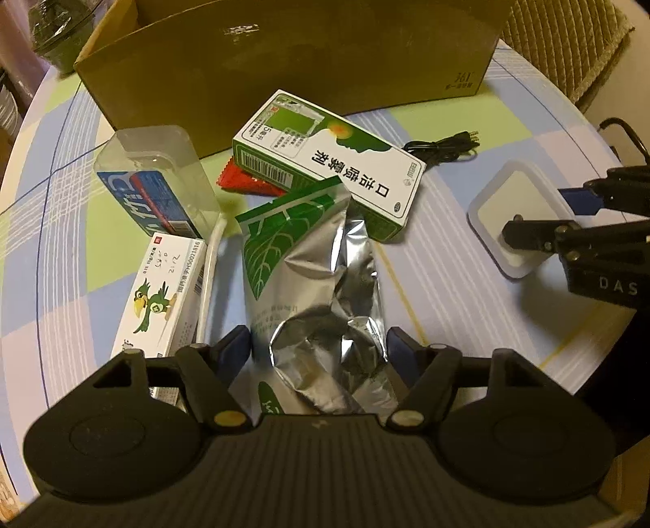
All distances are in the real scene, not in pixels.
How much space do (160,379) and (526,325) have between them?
0.21 m

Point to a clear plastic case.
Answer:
(159, 178)

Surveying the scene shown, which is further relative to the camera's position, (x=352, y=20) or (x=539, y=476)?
(x=352, y=20)

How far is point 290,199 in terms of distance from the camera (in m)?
0.14

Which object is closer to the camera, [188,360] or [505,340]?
[188,360]

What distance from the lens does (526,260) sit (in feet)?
0.53

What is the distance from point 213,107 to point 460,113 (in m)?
0.21

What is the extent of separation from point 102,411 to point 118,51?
188 mm

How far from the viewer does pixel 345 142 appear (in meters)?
0.17

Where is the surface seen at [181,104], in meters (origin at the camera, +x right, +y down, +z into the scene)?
(-0.100, -0.112, 0.173)

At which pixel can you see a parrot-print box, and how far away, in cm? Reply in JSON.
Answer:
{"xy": [162, 296], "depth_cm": 15.2}

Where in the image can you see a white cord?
(209, 275)

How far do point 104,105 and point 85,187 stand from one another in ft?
0.39

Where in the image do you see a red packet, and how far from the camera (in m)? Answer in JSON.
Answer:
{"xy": [248, 183], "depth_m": 0.196}

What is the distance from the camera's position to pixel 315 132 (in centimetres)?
17.3

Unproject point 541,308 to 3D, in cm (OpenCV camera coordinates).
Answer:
(15.2, 3.0, 17.1)

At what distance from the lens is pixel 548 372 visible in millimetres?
155

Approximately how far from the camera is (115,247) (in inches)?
7.60

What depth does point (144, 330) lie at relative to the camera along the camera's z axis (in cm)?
14.6

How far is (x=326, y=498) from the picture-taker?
1.62 inches

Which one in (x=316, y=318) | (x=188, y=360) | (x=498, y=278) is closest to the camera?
(x=188, y=360)
